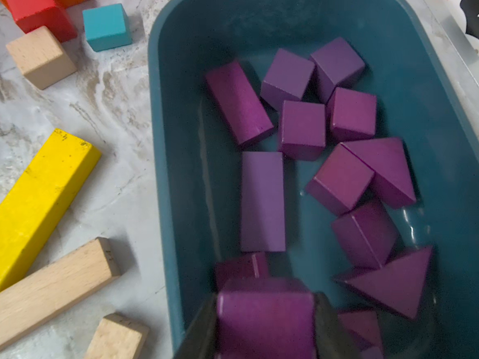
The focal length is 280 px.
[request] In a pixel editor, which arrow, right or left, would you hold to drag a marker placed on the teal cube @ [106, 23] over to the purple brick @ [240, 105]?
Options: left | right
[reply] right
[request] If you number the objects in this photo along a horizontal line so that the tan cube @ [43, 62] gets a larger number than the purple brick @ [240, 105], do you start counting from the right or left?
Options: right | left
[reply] right
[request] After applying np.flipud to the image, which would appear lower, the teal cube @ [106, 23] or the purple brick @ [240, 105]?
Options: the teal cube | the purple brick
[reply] the teal cube
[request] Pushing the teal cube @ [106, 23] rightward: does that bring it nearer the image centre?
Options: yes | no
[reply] yes
